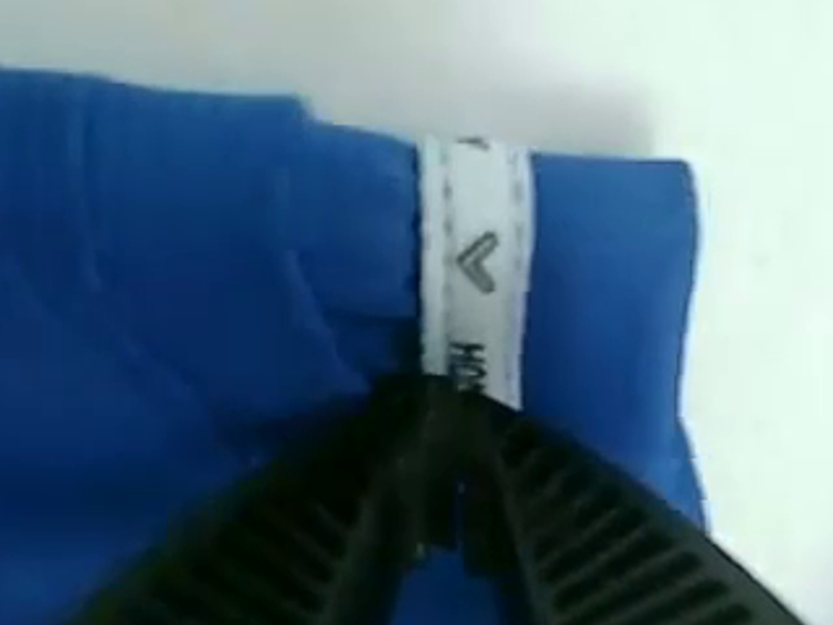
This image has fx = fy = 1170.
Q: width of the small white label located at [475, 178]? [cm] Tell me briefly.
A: Best guess: 1.0 centimetres.
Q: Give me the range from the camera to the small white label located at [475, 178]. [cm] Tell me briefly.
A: Roughly 11.4 centimetres.
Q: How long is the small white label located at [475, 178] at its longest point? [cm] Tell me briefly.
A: My estimate is 2.6 centimetres.
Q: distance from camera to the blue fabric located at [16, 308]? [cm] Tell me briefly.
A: Maybe 11.4 centimetres.
